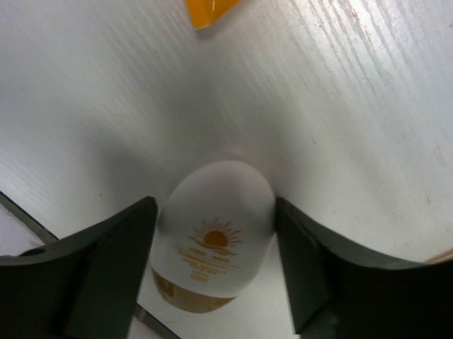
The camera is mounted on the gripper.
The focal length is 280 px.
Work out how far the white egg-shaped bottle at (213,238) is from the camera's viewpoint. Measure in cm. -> The depth is 13.3 cm.
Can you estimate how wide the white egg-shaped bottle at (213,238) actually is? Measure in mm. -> I'd put it at 58 mm.
